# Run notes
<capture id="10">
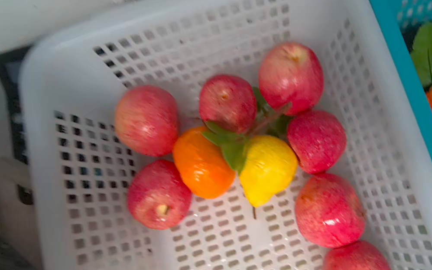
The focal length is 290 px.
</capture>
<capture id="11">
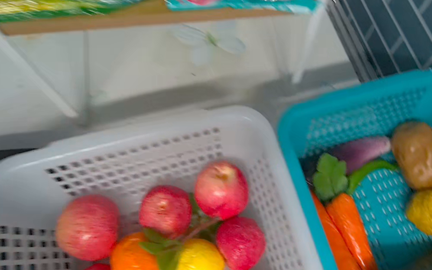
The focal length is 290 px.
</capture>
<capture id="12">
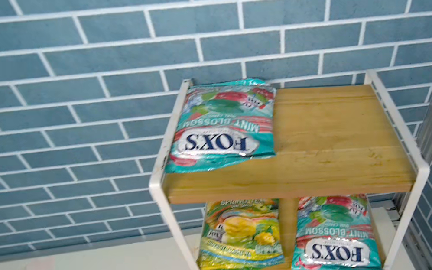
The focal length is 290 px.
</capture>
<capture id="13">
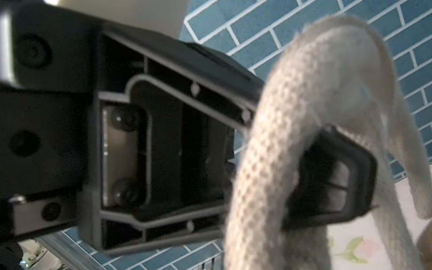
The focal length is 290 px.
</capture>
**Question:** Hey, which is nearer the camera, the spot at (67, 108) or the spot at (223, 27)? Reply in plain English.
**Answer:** Looks like the spot at (67, 108).

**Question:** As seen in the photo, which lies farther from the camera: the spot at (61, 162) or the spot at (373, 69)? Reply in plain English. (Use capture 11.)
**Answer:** It would be the spot at (373, 69).

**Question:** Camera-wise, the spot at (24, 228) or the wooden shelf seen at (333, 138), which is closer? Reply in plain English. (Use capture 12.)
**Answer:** The wooden shelf seen at (333, 138), I think.

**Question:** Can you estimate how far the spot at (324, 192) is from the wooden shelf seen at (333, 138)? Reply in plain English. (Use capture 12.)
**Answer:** 8.4 centimeters

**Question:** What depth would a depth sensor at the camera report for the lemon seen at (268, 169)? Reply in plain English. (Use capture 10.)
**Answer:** Approximately 24.6 centimeters.

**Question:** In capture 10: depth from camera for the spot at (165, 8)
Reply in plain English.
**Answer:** Estimated at 24.2 centimeters.

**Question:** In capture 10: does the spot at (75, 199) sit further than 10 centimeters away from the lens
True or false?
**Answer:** true

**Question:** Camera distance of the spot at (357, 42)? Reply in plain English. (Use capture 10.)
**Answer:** Roughly 21.5 centimeters.

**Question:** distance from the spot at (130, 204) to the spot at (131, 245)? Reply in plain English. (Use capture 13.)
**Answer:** That's roughly 1.0 centimeters.

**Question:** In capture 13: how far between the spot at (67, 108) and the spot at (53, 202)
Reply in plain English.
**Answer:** 2.5 centimeters

